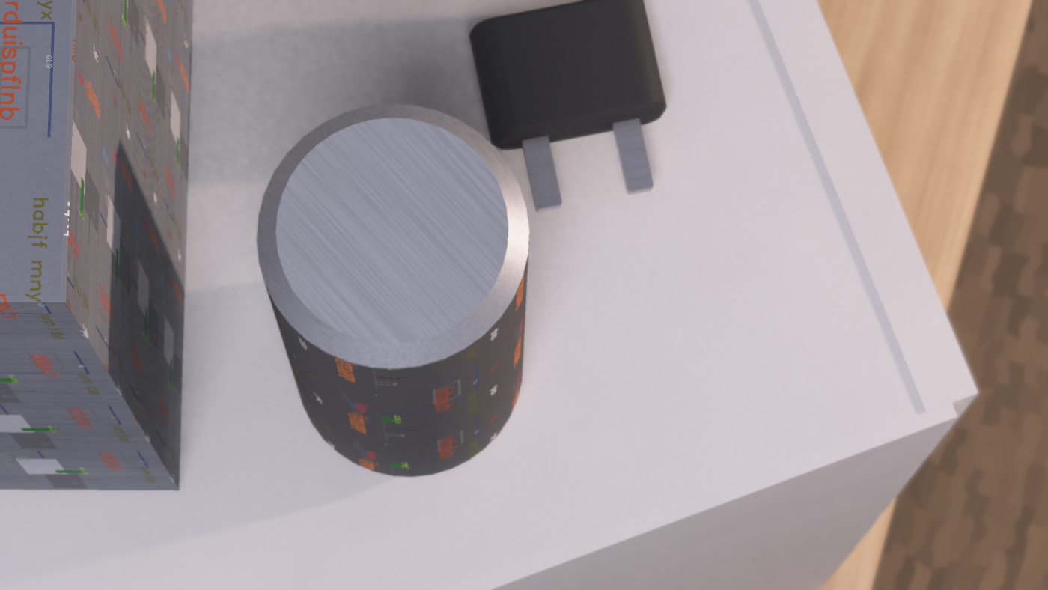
The depth of the can @ (399, 285) is 59.5 cm.
Measured from the camera, point (136, 13) is 62.9 cm away.
The distance between the lens and point (664, 26) is 74.7 cm.
From the lens, the plug @ (570, 85) is about 72.7 cm away.
Comparing point (725, 588) and point (659, 37), the more distant object is point (725, 588).
The range from the camera to point (168, 466) is 69.5 cm.
The camera is separated from point (888, 561) by 188.6 cm.
From the can @ (399, 285) to the plug @ (570, 85) it is 14.5 cm.
